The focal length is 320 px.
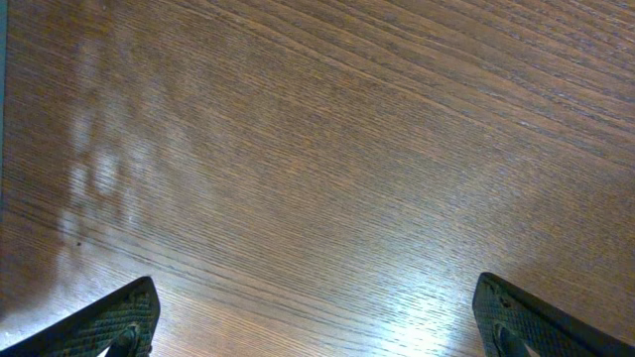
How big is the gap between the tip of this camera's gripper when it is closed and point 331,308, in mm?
126

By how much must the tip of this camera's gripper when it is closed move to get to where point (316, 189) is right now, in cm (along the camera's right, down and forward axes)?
(-0.1, -2.8, 8.7)

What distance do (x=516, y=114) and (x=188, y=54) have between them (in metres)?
0.168

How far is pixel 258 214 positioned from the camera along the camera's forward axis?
193 mm

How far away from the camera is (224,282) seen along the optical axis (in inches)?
8.45

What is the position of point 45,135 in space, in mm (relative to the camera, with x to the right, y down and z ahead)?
(-168, -27, 196)

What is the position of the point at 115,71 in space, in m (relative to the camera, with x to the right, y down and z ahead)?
(-0.112, -0.059, 0.176)

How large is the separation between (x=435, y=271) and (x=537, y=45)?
0.127 metres

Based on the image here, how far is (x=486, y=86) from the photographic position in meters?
0.152

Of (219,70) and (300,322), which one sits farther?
(300,322)

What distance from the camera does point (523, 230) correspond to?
174 millimetres

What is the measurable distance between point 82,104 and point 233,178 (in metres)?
0.097

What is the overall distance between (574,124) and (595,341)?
127mm

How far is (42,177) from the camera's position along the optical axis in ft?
0.679

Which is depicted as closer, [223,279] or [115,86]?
[115,86]

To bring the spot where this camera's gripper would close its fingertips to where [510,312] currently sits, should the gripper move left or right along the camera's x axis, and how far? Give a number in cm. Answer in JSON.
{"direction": "right", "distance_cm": 4.7}

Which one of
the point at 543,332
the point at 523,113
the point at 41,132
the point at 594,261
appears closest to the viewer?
the point at 543,332

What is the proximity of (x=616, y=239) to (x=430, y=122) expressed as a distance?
0.387 feet

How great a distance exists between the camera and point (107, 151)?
7.61 inches

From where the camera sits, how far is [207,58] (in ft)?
0.545

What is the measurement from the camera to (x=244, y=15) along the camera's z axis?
15.6cm

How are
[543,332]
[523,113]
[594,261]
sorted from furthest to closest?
[594,261] → [523,113] → [543,332]

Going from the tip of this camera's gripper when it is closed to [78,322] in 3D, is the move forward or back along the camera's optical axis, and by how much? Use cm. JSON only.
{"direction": "back", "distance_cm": 2.9}

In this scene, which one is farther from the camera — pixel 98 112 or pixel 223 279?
pixel 223 279

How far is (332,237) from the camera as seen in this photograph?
0.191m

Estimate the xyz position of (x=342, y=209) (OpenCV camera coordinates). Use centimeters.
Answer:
(1.4, 1.7, 18.4)

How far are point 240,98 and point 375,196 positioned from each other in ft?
0.296
